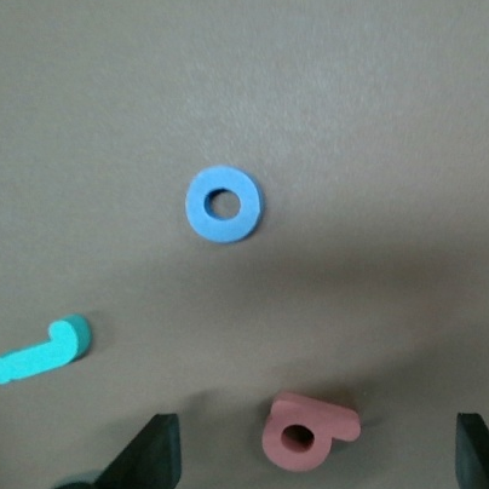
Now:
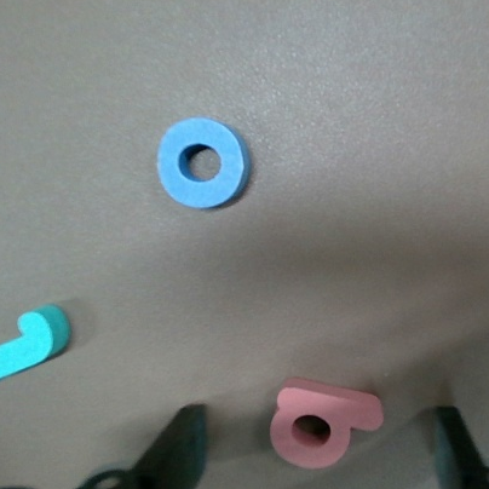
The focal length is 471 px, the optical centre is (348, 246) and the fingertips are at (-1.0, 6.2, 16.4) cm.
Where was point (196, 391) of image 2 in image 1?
[199, 398]
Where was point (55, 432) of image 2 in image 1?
[68, 428]
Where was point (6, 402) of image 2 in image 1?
[28, 398]
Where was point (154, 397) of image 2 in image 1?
[160, 401]
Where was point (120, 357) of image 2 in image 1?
[134, 364]
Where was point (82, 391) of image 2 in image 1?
[97, 392]
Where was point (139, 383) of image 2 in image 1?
[148, 388]
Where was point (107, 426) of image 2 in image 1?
[115, 425]
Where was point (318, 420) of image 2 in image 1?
[304, 430]
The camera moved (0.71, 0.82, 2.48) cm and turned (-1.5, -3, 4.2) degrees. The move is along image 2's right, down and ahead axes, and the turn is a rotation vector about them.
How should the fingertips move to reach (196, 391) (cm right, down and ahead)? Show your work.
Same point in image 1: (199, 398)
Lens distortion: small
With the camera's turn undone = (199, 398) rotated by (1.5, 3, -4.2) degrees = (238, 392)
Shift in x = 238 - 196 = 42 px
Pixels from centre = 238 - 348 = -110 px
Depth = (focal length * move right - pixels from centre * move ahead) / shift = (471 * 0.71 - (-110) * 2.48) / 42 = (334.41 - (-272.8)) / 42 = 607.21 / 42 = 14.5 cm
Right of the camera = (x - centre x) * depth / focal length = (196 - 348) * 14.5 / 471 = -4.7 cm
Down from the camera = (y - centre y) * depth / focal length = (391 - 246) * 14.5 / 471 = 4.5 cm
From the fingertips = (right, down, depth) - fingertips = (-4.7, 4.5, 14.5) - (-1.0, 6.2, 16.4) = (-3.7, -1.7, -1.9) cm
Would the fingertips close on that exact spot? no
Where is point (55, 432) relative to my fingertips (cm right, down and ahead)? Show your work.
Same point in image 1: (68, 428)
Lens distortion: small
With the camera's turn undone = (68, 428) rotated by (1.5, 3, -4.2) degrees = (116, 427)
Shift in x = 116 - 55 = 61 px
Pixels from centre = 116 - 348 = -232 px
Depth = (focal length * move right - pixels from centre * move ahead) / shift = (471 * 0.71 - (-232) * 2.48) / 61 = (334.41 - (-575.36)) / 61 = 909.77 / 61 = 14.9 cm
Right of the camera: about -9.4 cm
Down from the camera: about 6.0 cm
From the fingertips = (right, down, depth) - fingertips = (-9.4, 6.0, 14.9) - (-1.0, 6.2, 16.4) = (-8.4, -0.2, -1.5) cm
Would the fingertips close on that exact spot? no
